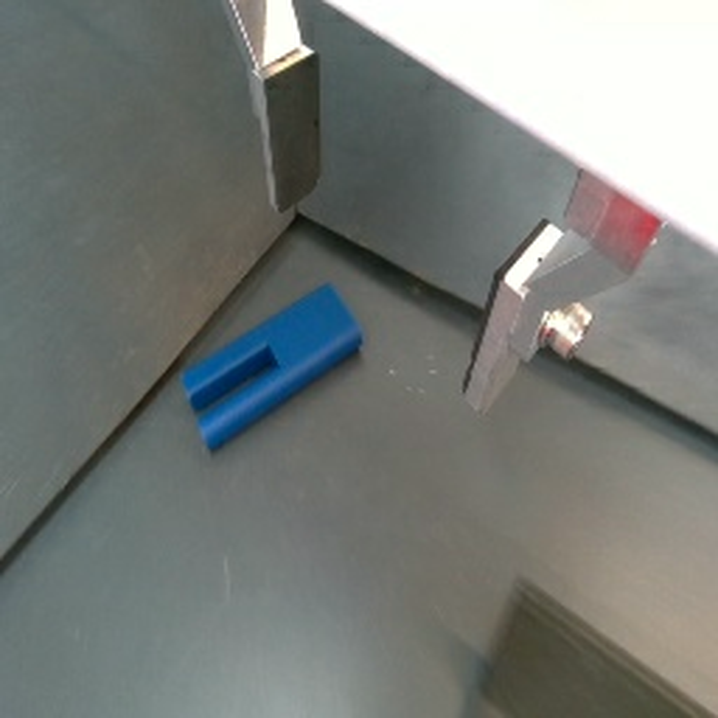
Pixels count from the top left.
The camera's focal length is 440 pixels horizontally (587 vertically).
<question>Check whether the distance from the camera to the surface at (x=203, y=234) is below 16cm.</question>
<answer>Nope</answer>
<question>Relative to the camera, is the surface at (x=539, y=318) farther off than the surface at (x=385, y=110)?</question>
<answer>Nope</answer>
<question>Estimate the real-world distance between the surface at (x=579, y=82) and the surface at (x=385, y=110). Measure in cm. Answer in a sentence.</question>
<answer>The 3D distance between the surface at (x=579, y=82) and the surface at (x=385, y=110) comes to 24.8cm.</answer>
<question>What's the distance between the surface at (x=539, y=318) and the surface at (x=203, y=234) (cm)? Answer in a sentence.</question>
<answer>In the real scene, the surface at (x=539, y=318) and the surface at (x=203, y=234) are separated by 22.7cm, point to point.</answer>
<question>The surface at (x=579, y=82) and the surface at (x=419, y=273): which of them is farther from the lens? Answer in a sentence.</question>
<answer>When the surface at (x=579, y=82) and the surface at (x=419, y=273) are compared by camera distance, the farther is the surface at (x=419, y=273).</answer>
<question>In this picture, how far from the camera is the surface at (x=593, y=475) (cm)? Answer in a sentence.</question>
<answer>The surface at (x=593, y=475) has a depth from the camera of 22.6cm.</answer>
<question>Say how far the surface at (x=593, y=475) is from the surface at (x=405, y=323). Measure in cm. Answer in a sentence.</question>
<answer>The distance separating the surface at (x=593, y=475) and the surface at (x=405, y=323) is roughly 12.3cm.</answer>
